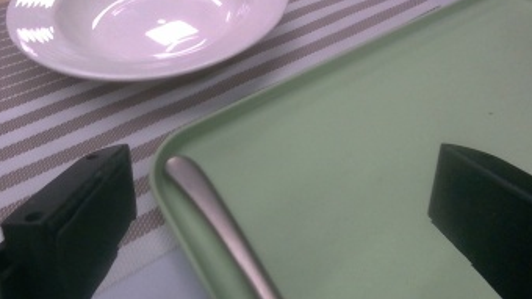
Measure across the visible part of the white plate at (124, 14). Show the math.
Physical span ≈ 19.7 cm
Opposite edges: (7, 15), (280, 15)
Span in pixels = 280 - 7 = 273 px
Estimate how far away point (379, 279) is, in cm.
16.1
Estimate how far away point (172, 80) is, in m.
0.25
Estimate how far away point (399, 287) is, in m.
0.16
